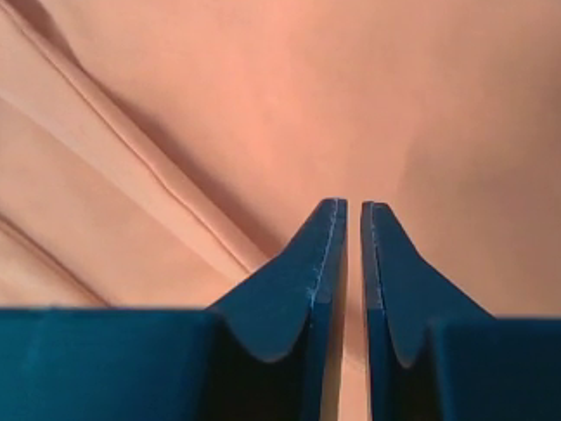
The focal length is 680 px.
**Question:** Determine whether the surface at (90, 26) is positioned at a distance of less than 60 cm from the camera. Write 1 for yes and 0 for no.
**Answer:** 1

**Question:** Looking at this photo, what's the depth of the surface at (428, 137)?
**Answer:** ~17.4 cm

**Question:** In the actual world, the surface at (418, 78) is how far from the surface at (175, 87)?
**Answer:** ~9.1 cm

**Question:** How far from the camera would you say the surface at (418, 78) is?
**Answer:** ~17.4 cm

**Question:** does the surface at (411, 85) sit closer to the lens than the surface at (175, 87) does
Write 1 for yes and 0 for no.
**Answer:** 1

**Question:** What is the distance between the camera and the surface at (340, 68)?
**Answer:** ~18.9 cm

